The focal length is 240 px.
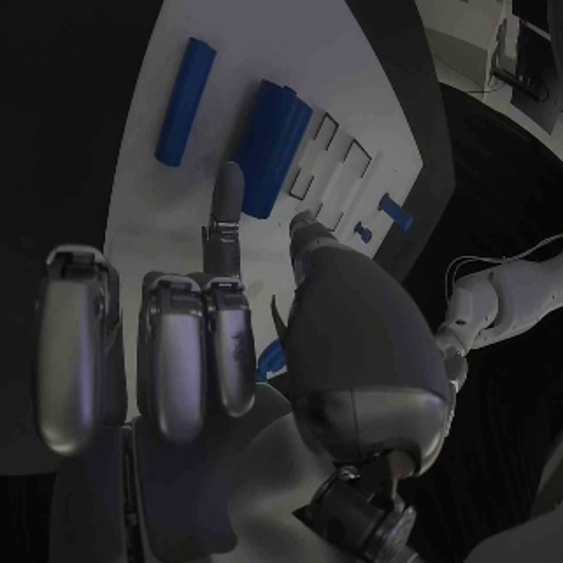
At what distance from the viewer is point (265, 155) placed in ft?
0.394

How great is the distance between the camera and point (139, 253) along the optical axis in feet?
0.418

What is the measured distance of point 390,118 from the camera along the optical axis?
0.219 meters

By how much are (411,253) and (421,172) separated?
0.859 ft

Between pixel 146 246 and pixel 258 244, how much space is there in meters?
0.095

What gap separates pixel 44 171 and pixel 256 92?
12.6 cm

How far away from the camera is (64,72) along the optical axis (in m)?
0.059

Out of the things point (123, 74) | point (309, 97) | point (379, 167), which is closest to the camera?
point (123, 74)

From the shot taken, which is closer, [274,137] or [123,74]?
[123,74]

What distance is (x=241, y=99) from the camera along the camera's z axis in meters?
0.120

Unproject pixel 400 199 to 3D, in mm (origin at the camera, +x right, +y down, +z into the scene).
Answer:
(192, -100, 343)

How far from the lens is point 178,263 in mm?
145

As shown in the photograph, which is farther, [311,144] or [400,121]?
[400,121]

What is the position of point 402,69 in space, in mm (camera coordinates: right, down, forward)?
(136, -175, 195)

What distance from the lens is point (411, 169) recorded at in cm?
31.6

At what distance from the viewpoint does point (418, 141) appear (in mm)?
294

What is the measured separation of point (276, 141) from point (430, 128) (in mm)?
330

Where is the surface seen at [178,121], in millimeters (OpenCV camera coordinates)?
(-48, -60, 93)

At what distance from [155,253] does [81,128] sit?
7.4 centimetres

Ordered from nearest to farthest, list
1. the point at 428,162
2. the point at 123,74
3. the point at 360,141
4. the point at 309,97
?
the point at 123,74
the point at 309,97
the point at 360,141
the point at 428,162

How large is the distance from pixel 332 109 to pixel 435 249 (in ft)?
4.419

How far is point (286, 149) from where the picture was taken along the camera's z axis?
0.123m

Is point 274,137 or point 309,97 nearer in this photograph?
point 274,137
